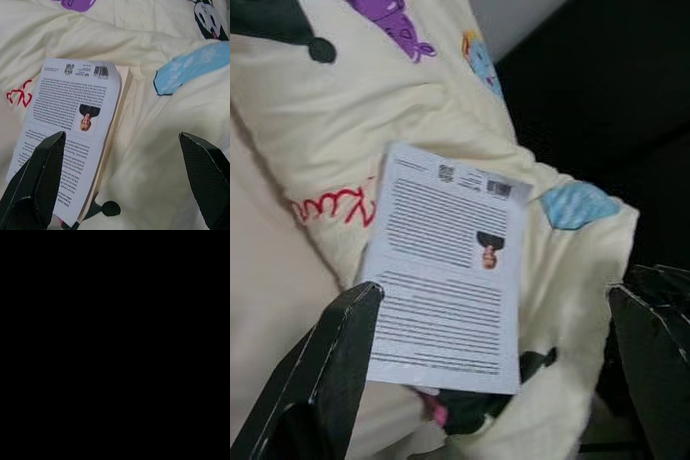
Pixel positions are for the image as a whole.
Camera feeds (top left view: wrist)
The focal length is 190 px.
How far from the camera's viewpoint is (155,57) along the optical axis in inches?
9.78

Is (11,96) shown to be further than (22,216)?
Yes

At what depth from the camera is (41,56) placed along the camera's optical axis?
0.920ft

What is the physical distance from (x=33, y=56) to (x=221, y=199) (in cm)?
28.9

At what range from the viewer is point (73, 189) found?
0.212 m

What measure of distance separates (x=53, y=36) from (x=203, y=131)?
245 mm

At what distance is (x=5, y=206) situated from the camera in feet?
0.204

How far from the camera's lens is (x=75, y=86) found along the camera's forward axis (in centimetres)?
24.9

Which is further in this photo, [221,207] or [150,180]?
[150,180]

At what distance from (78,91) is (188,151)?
0.171 m

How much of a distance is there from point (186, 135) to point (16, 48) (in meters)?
0.283

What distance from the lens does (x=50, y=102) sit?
0.827 feet

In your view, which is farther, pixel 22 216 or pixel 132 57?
pixel 132 57

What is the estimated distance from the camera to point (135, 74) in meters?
0.243

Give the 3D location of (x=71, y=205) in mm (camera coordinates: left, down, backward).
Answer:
(48, 99, -209)

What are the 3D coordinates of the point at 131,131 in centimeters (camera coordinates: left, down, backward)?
(-1.8, 1.8, -21.7)

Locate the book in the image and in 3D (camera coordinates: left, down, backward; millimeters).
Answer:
(74,130), at (49, 18, -231)

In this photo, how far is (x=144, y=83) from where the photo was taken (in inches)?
9.21
